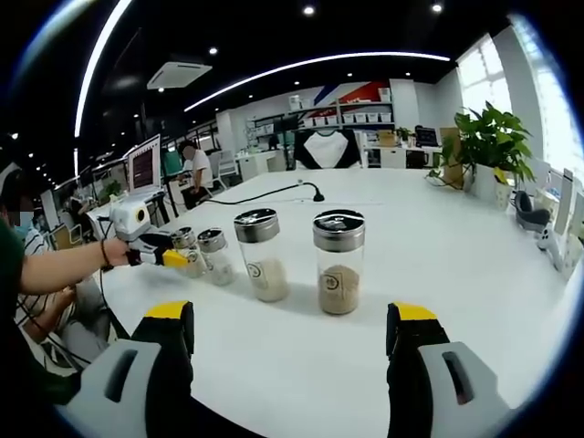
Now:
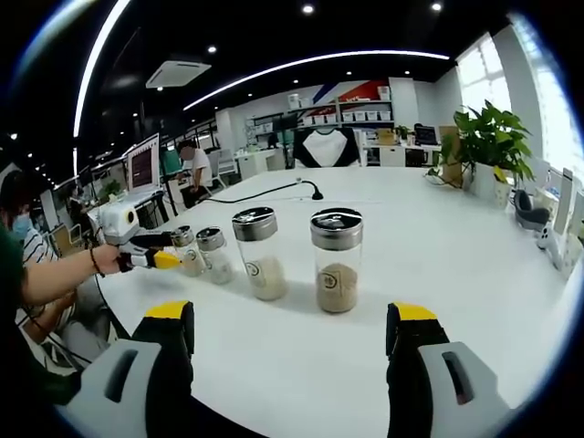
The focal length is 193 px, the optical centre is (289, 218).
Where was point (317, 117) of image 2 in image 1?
[317, 118]
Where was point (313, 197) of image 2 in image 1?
[314, 199]
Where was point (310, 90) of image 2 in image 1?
[311, 92]
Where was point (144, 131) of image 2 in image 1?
[145, 132]
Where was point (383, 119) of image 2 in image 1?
[384, 120]
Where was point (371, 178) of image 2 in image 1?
[372, 179]
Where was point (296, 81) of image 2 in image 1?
[297, 83]
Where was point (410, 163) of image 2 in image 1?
[410, 165]
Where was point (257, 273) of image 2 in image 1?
[259, 274]
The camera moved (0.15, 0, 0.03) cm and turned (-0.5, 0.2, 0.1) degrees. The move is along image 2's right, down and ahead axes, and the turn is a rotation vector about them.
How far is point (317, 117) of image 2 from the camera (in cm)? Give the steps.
Same point in image 1: (317, 118)
Lens distortion: too large to triangulate
Estimated depth ≈ 469.6 cm
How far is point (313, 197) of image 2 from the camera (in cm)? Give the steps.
Same point in image 1: (314, 199)
Lens distortion: small
Corrected for the turn = (314, 199) rotated by (0.5, -0.2, -0.1) degrees = (313, 197)
Shift in x = 313 - 313 = 0 px, too small to triangulate
Estimated depth ≈ 60.8 cm
